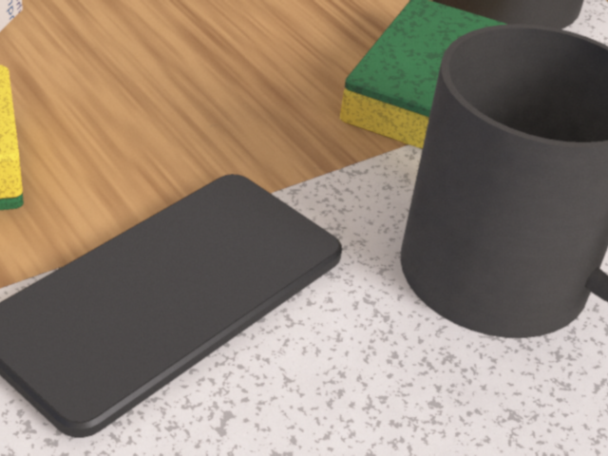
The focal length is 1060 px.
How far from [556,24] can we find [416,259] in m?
0.251

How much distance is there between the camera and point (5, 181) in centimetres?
45.8

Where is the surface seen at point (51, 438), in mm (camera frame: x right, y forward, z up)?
(-91, 380, -76)

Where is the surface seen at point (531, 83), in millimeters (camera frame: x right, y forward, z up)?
(97, 454, 62)

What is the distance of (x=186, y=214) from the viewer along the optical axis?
0.467 metres

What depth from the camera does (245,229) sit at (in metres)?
0.463

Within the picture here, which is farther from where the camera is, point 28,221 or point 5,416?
point 28,221

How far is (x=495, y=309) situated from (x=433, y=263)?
1.21 inches

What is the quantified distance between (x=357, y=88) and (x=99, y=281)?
0.172 meters

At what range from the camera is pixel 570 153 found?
37.8cm

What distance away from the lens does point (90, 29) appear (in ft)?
1.930

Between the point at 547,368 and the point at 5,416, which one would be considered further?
the point at 547,368

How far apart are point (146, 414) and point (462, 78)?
18.6cm

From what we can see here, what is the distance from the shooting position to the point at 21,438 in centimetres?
37.9

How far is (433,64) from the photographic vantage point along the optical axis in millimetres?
546

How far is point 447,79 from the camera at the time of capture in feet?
1.319
